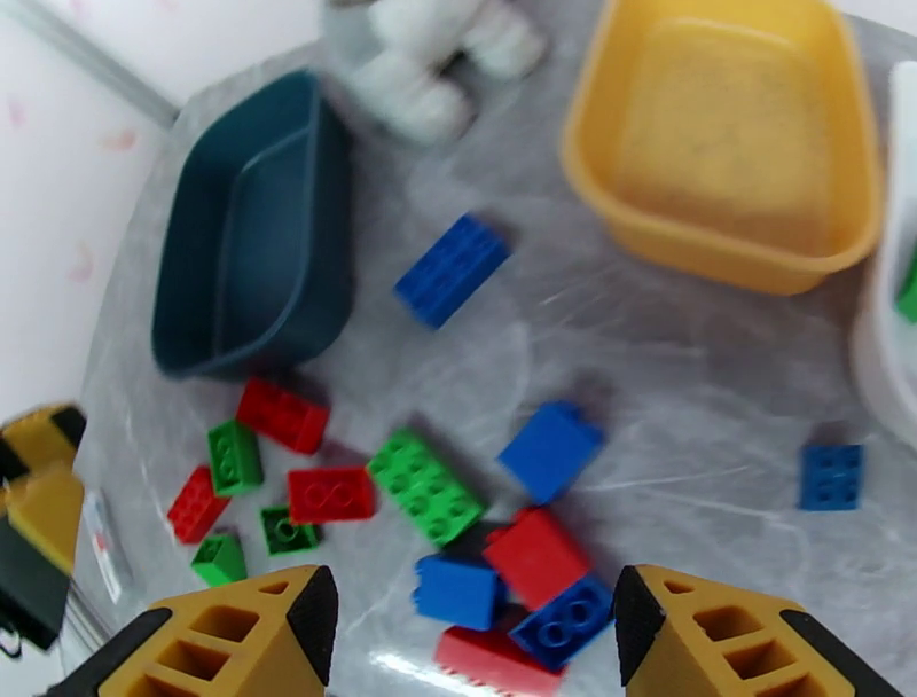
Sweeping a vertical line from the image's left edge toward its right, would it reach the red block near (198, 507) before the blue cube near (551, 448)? yes
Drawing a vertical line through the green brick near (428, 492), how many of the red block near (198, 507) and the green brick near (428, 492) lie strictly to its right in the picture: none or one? none
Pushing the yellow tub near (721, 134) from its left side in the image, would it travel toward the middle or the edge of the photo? the edge
